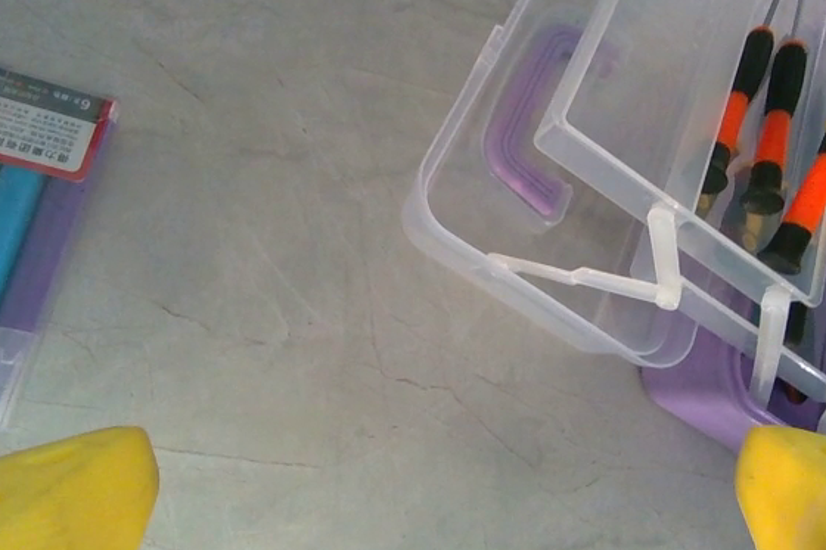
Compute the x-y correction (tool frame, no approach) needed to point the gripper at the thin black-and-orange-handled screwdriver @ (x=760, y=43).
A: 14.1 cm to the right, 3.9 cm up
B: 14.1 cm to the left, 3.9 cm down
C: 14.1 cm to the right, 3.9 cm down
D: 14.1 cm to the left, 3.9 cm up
A
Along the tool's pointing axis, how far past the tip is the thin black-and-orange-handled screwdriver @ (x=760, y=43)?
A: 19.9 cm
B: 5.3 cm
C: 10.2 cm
A
